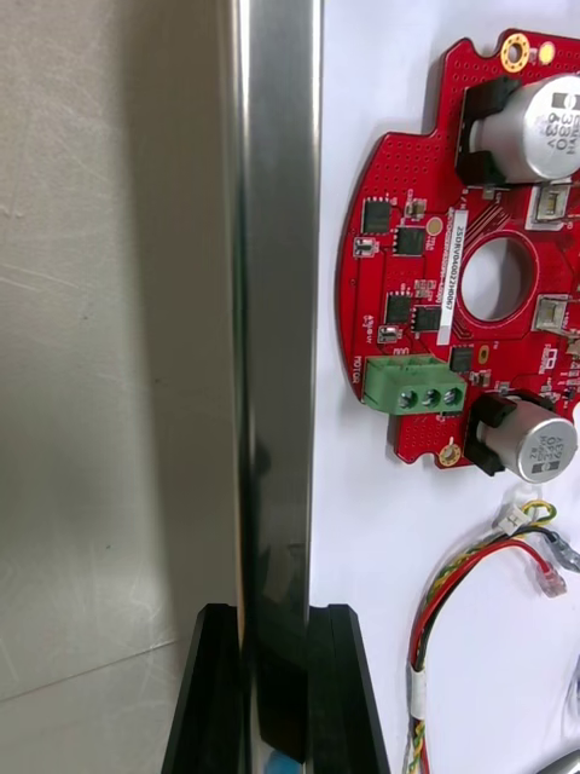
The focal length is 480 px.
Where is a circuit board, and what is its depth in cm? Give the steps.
Location: (410, 235)
Edges: (458, 42), (458, 465)
Size in the image = 465 - 42 = 423 px
Physical size ~ 8.8 cm
Distance = focal length * physical size / size in the image = 480 * 8.8 / 423 = 10.0 cm
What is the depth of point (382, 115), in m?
0.091
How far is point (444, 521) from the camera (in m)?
0.130
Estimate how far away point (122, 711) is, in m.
0.112
